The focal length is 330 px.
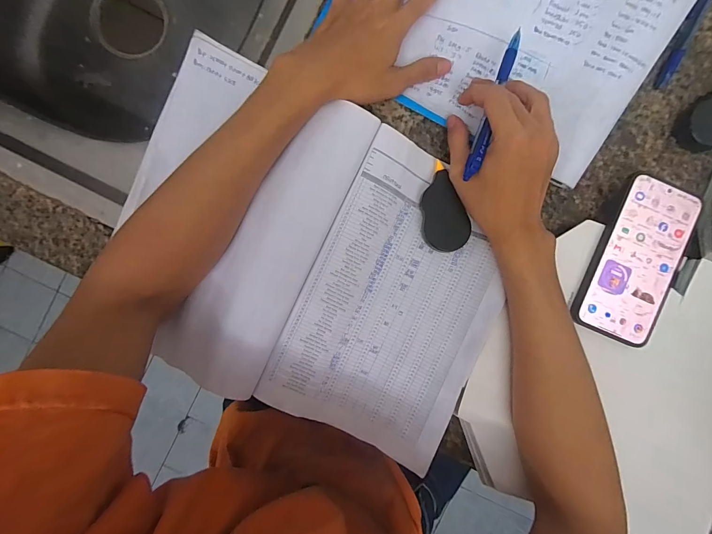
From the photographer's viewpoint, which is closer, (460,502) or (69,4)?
(69,4)

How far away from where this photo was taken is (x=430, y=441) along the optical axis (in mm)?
333

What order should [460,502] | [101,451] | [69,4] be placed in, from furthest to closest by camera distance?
1. [460,502]
2. [69,4]
3. [101,451]

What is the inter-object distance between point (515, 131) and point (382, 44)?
144mm

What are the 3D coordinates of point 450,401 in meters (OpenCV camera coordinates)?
(0.096, 0.136, 0.335)

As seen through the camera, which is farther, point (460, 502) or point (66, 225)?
point (460, 502)

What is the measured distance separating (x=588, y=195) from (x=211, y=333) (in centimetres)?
41.0

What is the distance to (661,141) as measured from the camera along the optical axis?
354mm

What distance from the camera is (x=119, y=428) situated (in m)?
0.210

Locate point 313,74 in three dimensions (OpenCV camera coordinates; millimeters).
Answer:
(-36, -166, 285)

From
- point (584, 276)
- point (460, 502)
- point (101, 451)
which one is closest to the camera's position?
point (101, 451)

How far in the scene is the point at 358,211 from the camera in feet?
1.071

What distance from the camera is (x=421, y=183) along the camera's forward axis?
13.40 inches

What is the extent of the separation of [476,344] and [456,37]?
0.313m

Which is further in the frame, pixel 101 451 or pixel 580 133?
pixel 580 133

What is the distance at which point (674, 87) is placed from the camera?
0.352 m

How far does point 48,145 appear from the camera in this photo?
1.160 ft

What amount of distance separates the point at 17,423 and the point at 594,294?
0.444m

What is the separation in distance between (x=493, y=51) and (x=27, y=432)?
459 millimetres

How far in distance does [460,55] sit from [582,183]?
186 mm

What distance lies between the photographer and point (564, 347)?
0.963 ft

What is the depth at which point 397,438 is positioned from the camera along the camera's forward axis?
0.339 meters

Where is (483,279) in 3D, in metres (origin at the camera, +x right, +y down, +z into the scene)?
(0.131, 0.013, 0.339)
